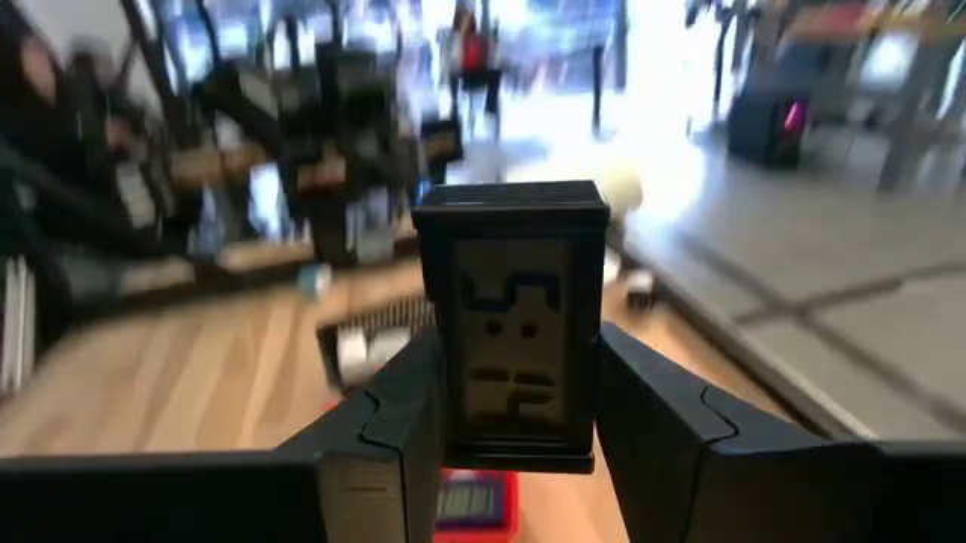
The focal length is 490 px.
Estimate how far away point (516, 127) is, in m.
3.988
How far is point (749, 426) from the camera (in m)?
0.062
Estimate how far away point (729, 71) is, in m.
3.498
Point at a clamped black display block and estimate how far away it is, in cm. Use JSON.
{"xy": [510, 236], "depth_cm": 8.8}
